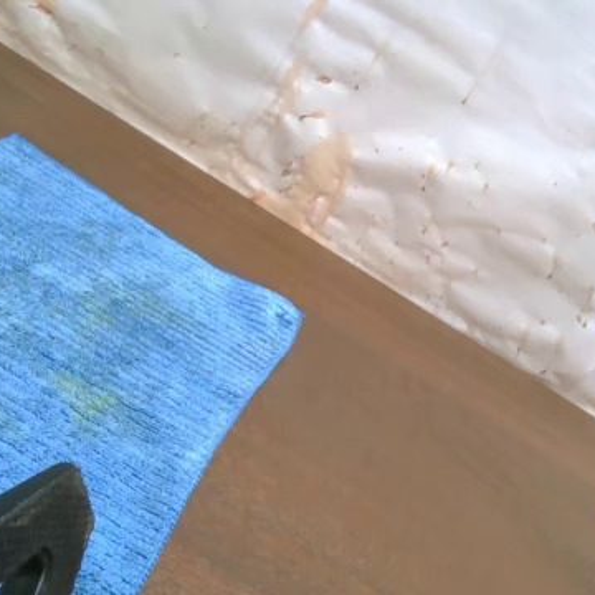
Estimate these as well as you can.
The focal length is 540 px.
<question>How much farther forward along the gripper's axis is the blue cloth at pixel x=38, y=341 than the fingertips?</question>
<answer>around 18.5 centimetres</answer>
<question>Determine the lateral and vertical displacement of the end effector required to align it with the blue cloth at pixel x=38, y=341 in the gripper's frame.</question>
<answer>left: 18.5 centimetres, down: 8.7 centimetres</answer>
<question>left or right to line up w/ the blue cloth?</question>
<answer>left</answer>
